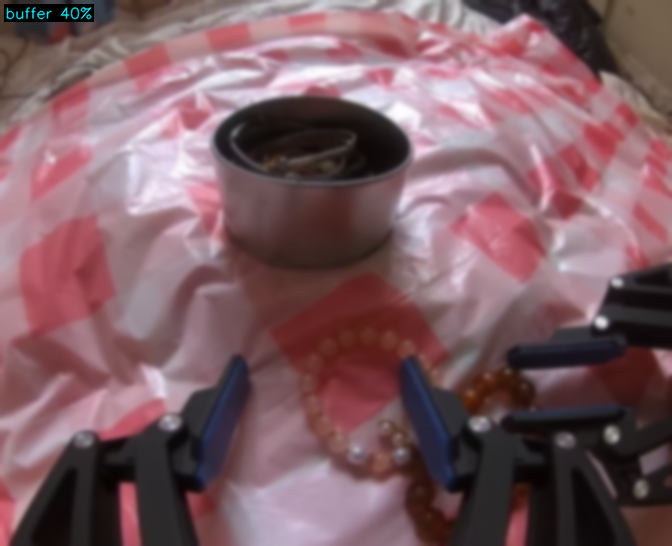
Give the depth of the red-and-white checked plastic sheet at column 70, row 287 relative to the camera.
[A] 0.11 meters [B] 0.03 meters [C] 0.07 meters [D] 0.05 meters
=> A
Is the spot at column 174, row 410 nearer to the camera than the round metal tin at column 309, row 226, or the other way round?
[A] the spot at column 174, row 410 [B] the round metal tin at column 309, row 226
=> A
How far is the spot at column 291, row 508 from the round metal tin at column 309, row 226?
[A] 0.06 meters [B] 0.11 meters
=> B
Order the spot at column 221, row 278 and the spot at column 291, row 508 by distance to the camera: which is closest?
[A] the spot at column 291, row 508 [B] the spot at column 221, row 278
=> A
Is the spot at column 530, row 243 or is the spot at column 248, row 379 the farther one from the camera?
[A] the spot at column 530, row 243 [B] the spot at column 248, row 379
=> A
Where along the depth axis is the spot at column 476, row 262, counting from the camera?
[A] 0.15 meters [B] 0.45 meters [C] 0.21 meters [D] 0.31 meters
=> A
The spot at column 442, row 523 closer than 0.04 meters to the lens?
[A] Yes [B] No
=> B
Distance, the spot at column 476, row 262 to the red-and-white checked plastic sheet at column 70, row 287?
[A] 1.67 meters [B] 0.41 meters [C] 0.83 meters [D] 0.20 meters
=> D
